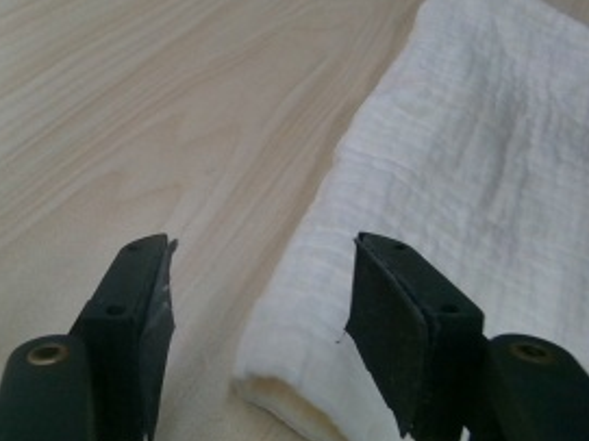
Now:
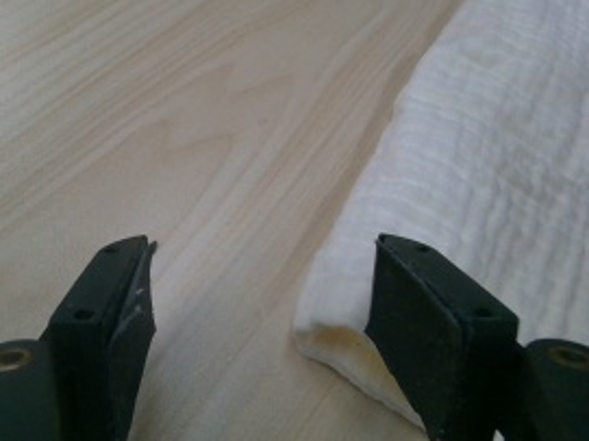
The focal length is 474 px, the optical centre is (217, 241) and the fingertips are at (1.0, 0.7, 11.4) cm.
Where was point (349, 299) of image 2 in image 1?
[279, 351]
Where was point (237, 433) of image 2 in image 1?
out of view
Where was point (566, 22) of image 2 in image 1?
[491, 73]
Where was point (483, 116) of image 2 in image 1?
[413, 165]
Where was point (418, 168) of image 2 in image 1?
[350, 218]
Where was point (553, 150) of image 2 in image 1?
[478, 196]
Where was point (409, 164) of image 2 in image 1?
[342, 214]
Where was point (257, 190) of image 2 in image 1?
[203, 238]
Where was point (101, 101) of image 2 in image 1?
[54, 153]
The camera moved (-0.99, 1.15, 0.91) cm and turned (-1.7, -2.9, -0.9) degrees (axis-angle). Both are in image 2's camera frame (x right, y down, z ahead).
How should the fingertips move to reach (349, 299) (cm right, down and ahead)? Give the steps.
Same point in image 1: (279, 351)
Lens distortion: small
With the camera's turn undone = (279, 351) rotated by (1.7, 2.9, 0.9) degrees = (301, 338)
Parallax in x = 301 - 349 = -48 px
Pixels from centre = 301 - 217 = 84 px
Depth = (focal length * move right - pixels from centre * move ahead) / parallax = (474 * (-0.99) - 84 * 0.91) / (-48) = (-469.26 - 76.44) / (-48) = -545.7 / (-48) = 11.4 cm
Right of the camera = (x - centre x) * depth / focal length = (349 - 217) * 11.4 / 474 = 3.2 cm
Down from the camera = (y - centre y) * depth / focal length = (299 - 241) * 11.4 / 474 = 1.4 cm
From the fingertips = (right, down, depth) - fingertips = (3.2, 1.4, 11.4) - (1.0, 0.7, 11.4) = (2.2, 0.7, 0.0) cm
Would the fingertips close on that exact spot? maybe
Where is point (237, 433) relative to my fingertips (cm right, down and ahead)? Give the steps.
Same point in image 1: out of view, so can't triangulate
Depth by eye: about 12.2 cm
Right of the camera = (x - centre x) * depth / focal length = (237 - 217) * 12.2 / 474 = 0.5 cm
Down from the camera = (y - centre y) * depth / focal length = (433 - 241) * 12.2 / 474 = 4.9 cm
From the fingertips = (right, down, depth) - fingertips = (0.5, 4.9, 12.2) - (1.0, 0.7, 11.4) = (-0.5, 4.2, 0.8) cm
Would the fingertips close on that exact spot? no
